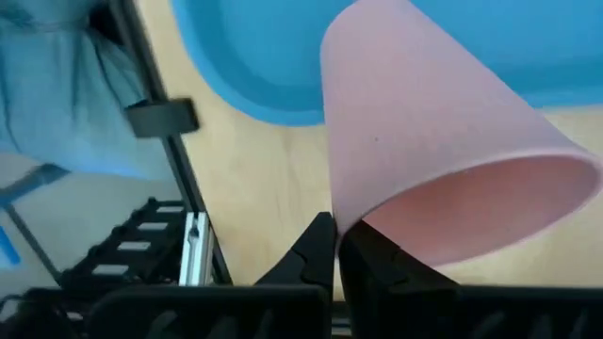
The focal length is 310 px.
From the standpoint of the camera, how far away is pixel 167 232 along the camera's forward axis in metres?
0.387

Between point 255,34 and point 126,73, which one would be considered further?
point 126,73

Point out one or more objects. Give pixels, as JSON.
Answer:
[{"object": "pink cup", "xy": [433, 160]}]

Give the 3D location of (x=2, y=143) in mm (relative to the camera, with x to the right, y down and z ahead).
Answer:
(-443, -41, 448)

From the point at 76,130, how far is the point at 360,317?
1.653 ft

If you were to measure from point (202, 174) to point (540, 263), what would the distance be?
0.941 ft

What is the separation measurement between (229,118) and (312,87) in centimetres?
6.8

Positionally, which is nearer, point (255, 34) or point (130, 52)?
point (255, 34)

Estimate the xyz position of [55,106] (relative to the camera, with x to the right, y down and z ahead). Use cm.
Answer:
(-34.4, -9.0, 42.2)

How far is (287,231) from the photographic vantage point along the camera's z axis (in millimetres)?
275

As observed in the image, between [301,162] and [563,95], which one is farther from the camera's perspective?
[301,162]

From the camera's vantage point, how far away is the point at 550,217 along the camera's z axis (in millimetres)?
107

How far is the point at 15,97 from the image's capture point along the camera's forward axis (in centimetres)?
41.4

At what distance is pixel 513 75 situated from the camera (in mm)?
181

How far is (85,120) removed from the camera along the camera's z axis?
431mm

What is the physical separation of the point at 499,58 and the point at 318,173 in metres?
0.139

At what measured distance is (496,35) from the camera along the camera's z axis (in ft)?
0.573

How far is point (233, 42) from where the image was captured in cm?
20.0
